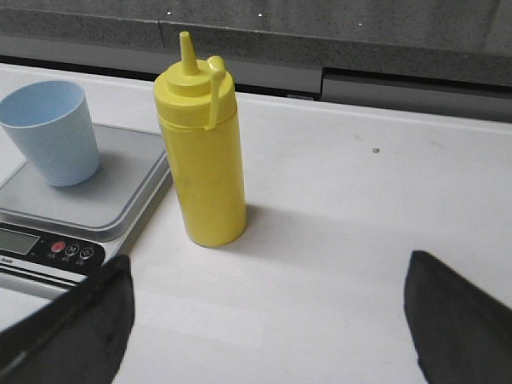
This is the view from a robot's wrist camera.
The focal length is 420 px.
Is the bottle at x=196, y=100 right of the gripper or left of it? Confirmed: left.
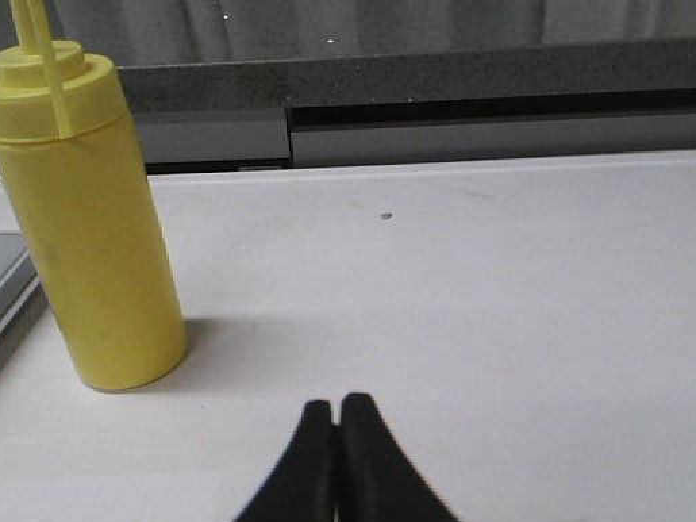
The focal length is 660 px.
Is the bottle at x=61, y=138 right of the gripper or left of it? Confirmed: left.
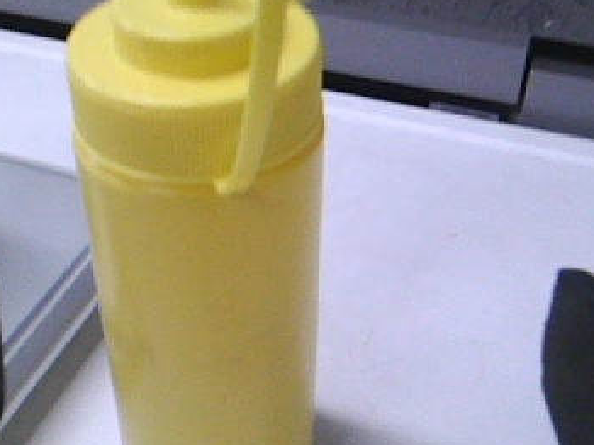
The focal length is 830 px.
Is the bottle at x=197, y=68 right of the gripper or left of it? Confirmed: left.
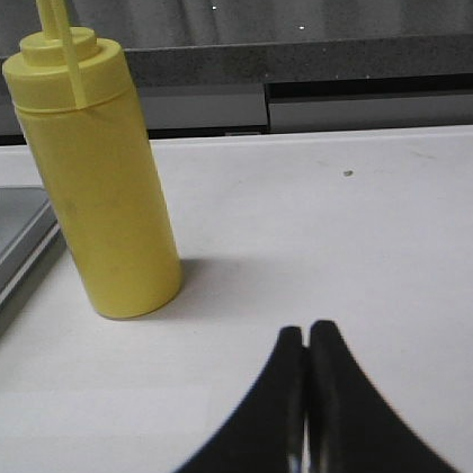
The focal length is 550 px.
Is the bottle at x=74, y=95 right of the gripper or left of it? Confirmed: left.
